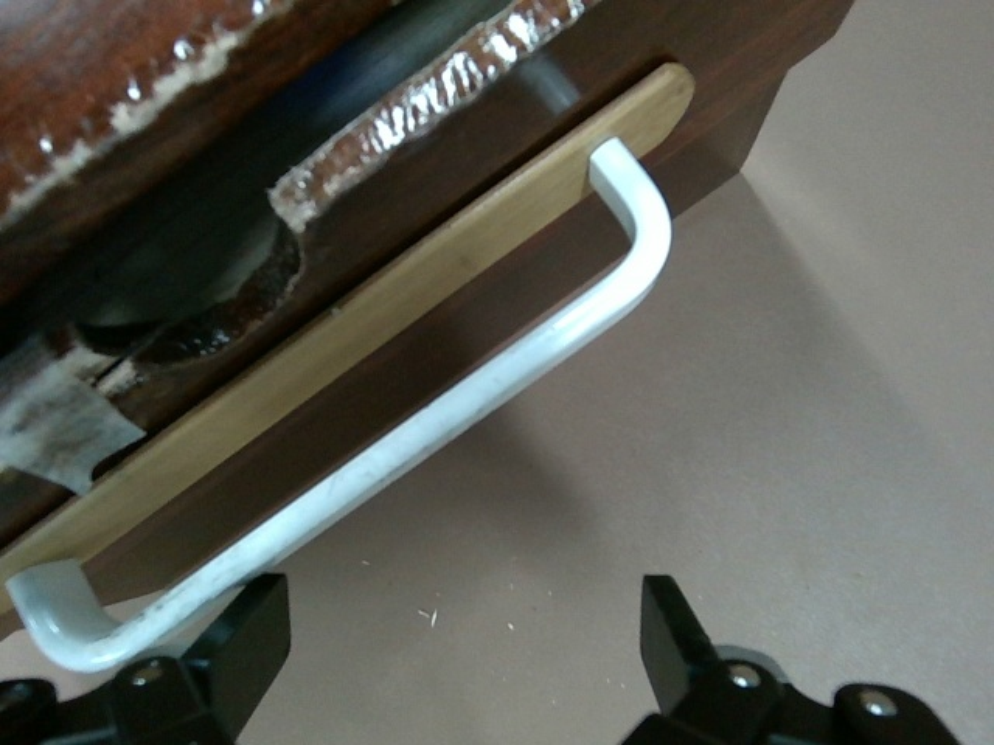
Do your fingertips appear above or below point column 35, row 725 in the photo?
above
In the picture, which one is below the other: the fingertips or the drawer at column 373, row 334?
the fingertips
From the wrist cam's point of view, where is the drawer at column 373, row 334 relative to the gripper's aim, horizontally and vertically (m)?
0.022 metres left, 0.074 metres up
